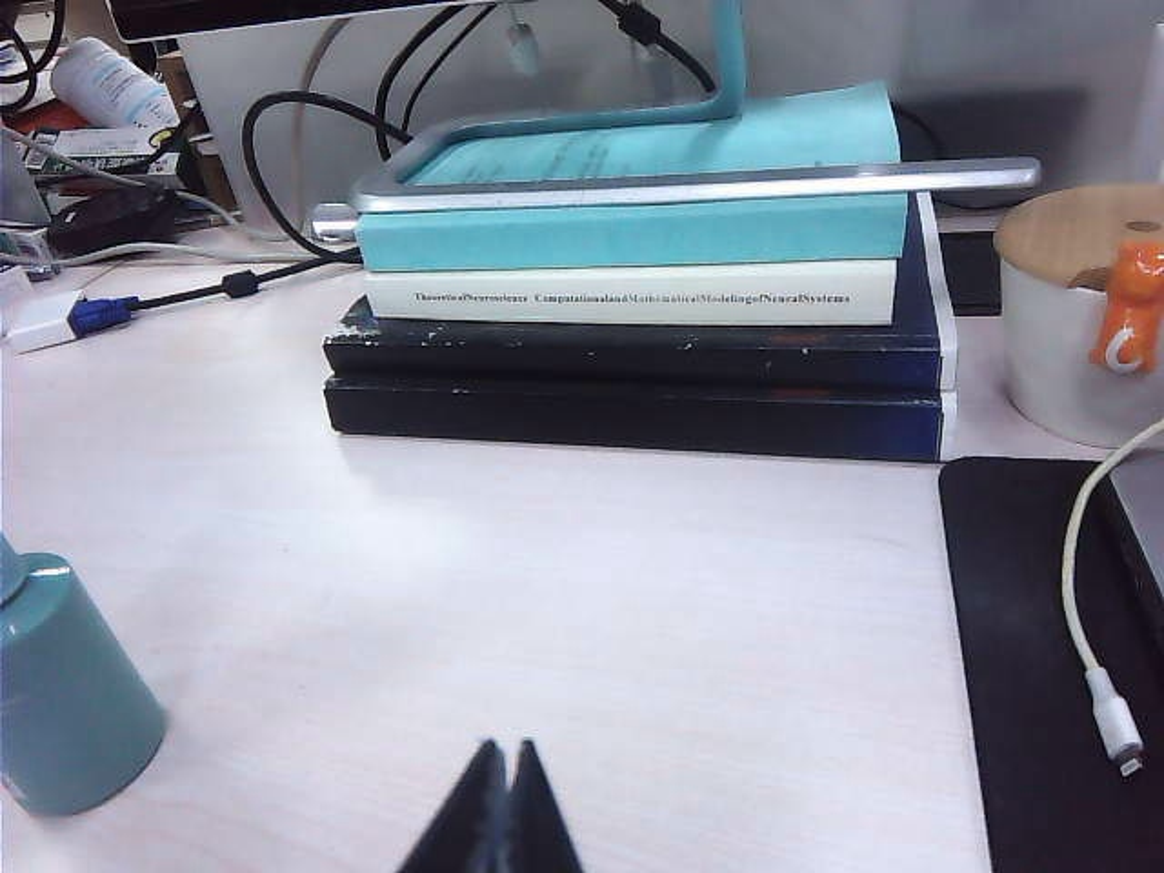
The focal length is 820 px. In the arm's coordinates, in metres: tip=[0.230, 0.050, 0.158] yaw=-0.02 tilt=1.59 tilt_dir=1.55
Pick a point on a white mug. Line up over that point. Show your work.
White mug: pixel (1083, 337)
Spot straight below the gripper: below the picture
Gap right in the picture ≈ 0.181 m
Gap up in the picture ≈ 0.233 m
Picture right, in the arm's axes = (cos(yaw), sin(yaw)) = (cos(-0.02), sin(-0.02)) = (1.000, -0.020)
Picture up, in the arm's axes = (-sin(yaw), cos(yaw)) = (0.020, 1.000)
Move = gap right × picture right + gap up × picture up = 0.181 × (1.000, -0.020) + 0.233 × (0.020, 1.000) = (0.186, 0.229) m
Goal = tip + move = (0.230, 0.050) + (0.186, 0.229) = (0.416, 0.279) m
Distance to move = √(0.186² + 0.229²) = 0.295 m
Already lined up (within 0.02 m)? 0.295 ≥ 0.02, so no
